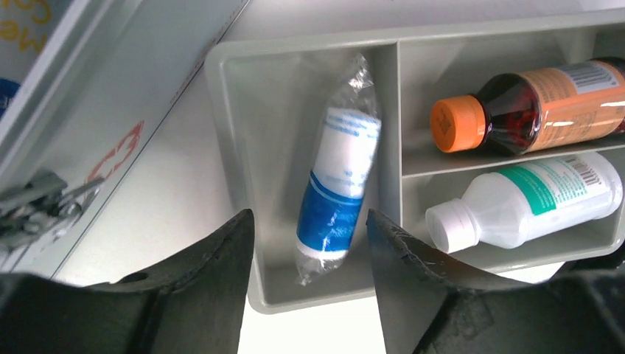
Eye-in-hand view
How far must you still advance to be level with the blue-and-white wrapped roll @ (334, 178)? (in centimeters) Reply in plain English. Only counting the approach direction, the blue-and-white wrapped roll @ (334, 178) is forward of the fingertip plane by 2.1 centimeters.
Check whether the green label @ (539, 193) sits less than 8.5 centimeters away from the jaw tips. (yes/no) no
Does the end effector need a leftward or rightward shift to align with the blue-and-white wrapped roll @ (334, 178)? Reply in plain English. In the photo, the blue-and-white wrapped roll @ (334, 178) is found to the right of the gripper.
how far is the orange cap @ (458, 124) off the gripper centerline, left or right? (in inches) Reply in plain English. In the left-right direction, the orange cap @ (458, 124) is displaced from the claw by 2.9 inches right.
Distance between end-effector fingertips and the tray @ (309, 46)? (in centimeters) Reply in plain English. Right now, the tray @ (309, 46) is 7.7 centimeters from the gripper tips.
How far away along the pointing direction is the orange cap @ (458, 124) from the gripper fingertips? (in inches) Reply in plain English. The gripper's remaining advance to be level with the orange cap @ (458, 124) is 1.6 inches.
